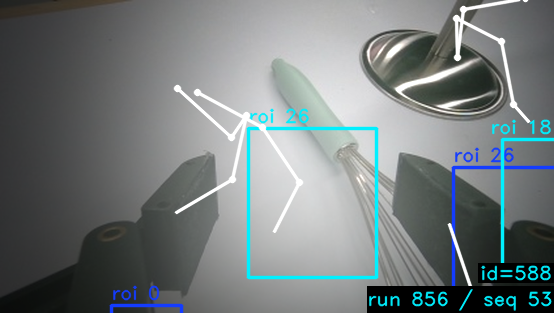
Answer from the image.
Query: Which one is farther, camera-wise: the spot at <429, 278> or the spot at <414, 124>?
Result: the spot at <414, 124>
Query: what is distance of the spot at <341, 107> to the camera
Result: 251 millimetres
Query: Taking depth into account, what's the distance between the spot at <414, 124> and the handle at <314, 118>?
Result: 98 millimetres
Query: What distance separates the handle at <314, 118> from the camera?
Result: 209 millimetres
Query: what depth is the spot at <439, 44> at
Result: 275 millimetres
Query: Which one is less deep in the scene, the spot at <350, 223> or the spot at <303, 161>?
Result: the spot at <350, 223>
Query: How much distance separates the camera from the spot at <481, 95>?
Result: 268 millimetres
